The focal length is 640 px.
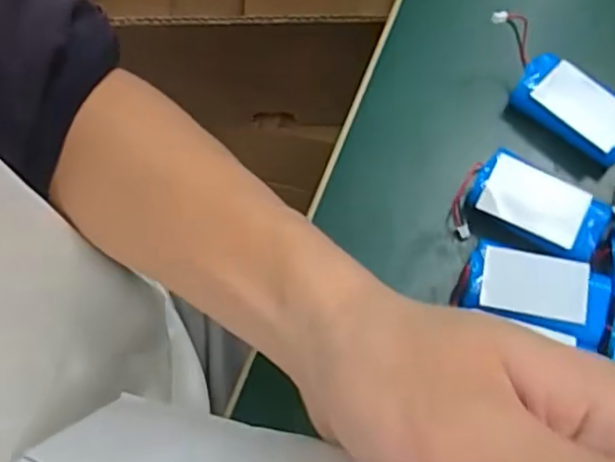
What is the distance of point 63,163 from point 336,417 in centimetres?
18.9

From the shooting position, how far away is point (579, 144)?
34.1 centimetres

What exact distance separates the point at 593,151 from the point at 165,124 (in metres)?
0.219

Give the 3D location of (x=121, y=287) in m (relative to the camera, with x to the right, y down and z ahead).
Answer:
(-0.108, 0.033, 0.374)

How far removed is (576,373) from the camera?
0.501 feet

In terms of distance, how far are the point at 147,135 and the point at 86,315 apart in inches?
4.66

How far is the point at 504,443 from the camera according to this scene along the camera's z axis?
0.462 ft

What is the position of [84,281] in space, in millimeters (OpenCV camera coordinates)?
(-117, 27, 342)

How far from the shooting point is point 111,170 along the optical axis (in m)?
0.290

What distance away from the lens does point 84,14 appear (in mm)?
326

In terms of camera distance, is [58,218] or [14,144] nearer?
[14,144]

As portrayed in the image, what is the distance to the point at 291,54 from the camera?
714mm

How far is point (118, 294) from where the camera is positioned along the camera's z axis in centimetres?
37.2

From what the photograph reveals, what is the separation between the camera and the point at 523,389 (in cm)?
15.1

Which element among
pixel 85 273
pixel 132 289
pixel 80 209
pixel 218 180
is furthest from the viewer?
pixel 132 289

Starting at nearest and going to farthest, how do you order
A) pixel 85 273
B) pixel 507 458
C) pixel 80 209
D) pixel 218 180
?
pixel 507 458
pixel 218 180
pixel 80 209
pixel 85 273

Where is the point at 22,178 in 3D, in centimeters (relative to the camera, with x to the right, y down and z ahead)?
(-12.4, -2.3, 28.5)

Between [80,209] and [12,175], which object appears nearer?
[12,175]

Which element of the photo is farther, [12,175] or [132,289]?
[132,289]

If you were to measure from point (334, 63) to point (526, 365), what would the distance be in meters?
0.601

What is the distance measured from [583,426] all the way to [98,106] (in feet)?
0.801

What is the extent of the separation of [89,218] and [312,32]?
1.485ft

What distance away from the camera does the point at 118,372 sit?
37.8 cm
